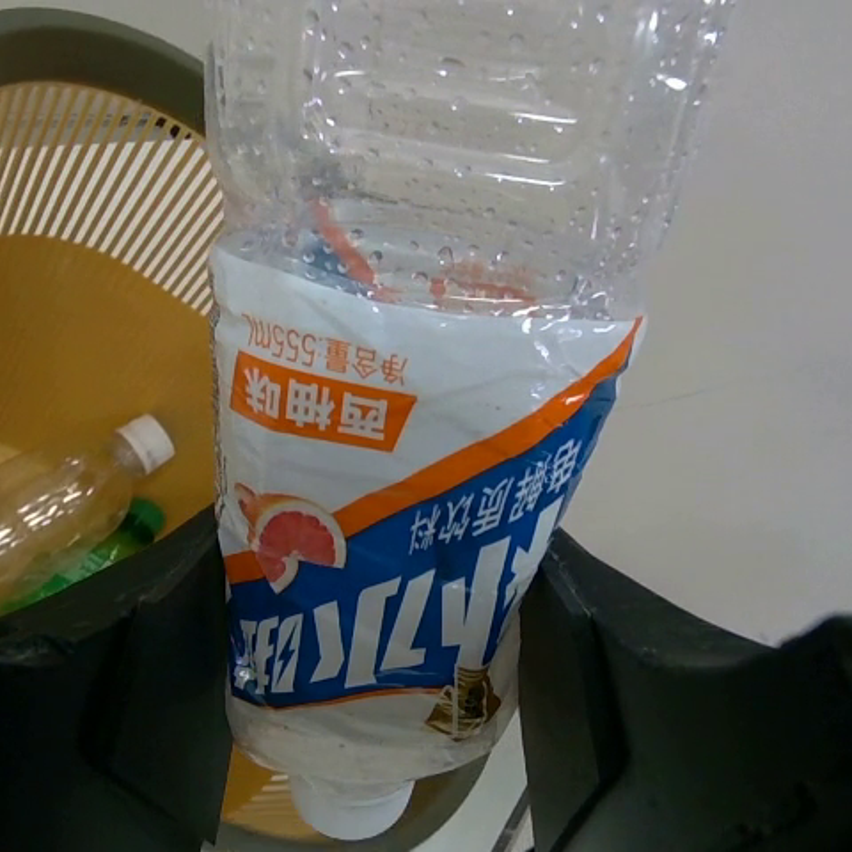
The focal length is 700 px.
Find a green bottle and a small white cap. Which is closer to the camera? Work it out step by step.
Green bottle: at (146, 519), depth ≈ 44.5 cm
Small white cap: at (146, 433), depth ≈ 39.1 cm
Depths: 39.1 < 44.5
Closer: small white cap
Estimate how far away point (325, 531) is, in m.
0.096
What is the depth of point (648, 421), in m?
0.576
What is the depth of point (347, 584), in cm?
10.0
